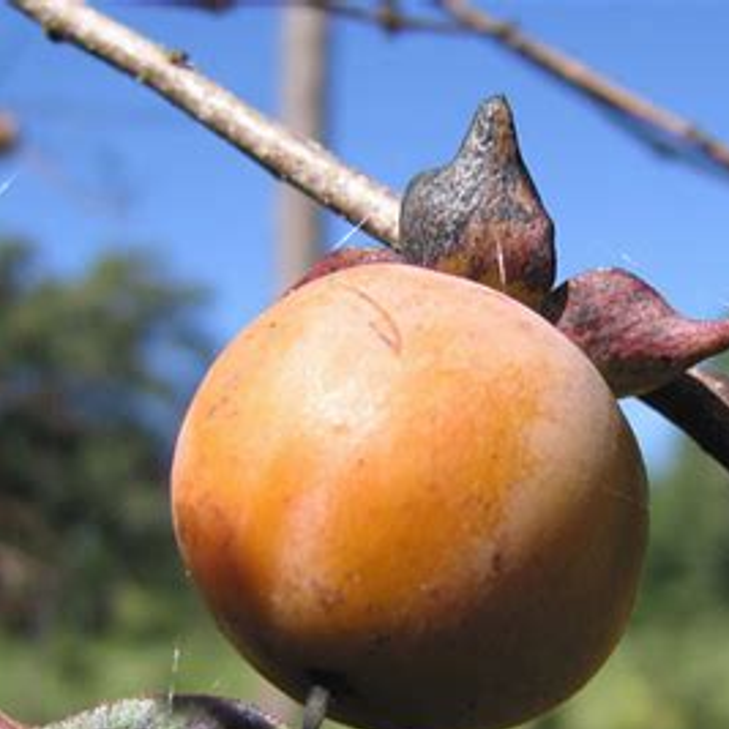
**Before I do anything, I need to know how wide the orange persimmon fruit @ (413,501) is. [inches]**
roughly 1.5 in

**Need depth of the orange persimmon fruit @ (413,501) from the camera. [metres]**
About 0.161 m from the camera.

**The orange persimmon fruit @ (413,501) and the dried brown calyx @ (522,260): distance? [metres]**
I get 0.028 m.

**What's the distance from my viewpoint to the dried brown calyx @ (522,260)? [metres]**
About 0.178 m from the camera.

